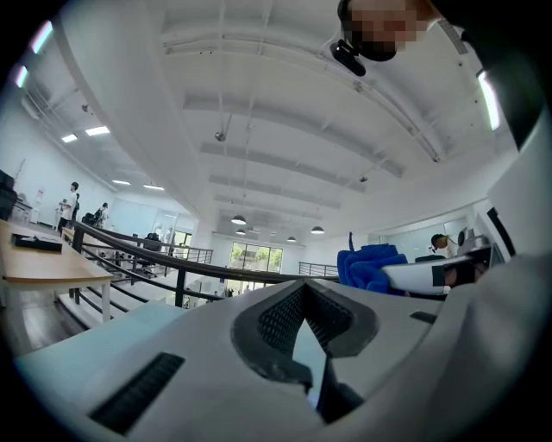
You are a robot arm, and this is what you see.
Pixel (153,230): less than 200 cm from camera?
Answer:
No.
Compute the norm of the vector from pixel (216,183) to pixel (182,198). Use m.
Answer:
Looks like 1.558 m.
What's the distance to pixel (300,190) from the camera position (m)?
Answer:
Pixel (300,190) sits about 5.049 m away.
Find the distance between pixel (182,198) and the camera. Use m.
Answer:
3.421 m.
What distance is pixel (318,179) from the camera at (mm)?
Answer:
Looks like 4278 mm.
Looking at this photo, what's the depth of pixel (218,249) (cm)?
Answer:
681.6 cm.
